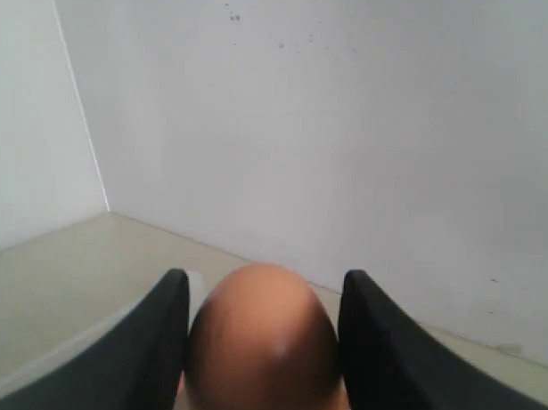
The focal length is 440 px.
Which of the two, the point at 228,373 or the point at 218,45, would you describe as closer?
the point at 228,373

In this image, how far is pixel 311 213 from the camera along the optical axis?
0.498 meters

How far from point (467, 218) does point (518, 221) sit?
3.8 cm

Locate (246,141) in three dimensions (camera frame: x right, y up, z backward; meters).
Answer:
(-0.034, 0.078, -0.537)

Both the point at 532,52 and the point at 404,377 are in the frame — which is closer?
the point at 404,377

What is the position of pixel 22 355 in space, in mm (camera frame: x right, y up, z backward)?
(-275, -165, -492)

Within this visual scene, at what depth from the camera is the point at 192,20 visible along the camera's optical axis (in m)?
0.535

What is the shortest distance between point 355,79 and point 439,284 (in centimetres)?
20.2

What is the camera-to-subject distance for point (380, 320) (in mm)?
89

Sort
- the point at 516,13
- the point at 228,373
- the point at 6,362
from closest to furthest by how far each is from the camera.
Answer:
the point at 228,373 < the point at 516,13 < the point at 6,362

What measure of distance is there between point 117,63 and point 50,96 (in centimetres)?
20.8

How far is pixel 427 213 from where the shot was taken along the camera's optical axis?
392mm

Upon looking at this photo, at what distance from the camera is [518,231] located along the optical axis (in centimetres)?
34.1

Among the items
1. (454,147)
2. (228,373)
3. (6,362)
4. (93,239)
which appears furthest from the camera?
(93,239)

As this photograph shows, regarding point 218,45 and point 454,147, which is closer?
point 454,147

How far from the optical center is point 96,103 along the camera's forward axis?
817 millimetres

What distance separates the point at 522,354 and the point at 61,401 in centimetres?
40.0

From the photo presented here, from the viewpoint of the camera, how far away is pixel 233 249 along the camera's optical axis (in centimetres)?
64.3

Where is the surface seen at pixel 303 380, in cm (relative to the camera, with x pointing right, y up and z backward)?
(0.5, -2.7, -7.0)

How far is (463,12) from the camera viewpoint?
0.315 m

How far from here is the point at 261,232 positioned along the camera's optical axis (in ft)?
1.898

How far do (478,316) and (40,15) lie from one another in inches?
33.20

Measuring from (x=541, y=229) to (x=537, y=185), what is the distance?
0.034 metres
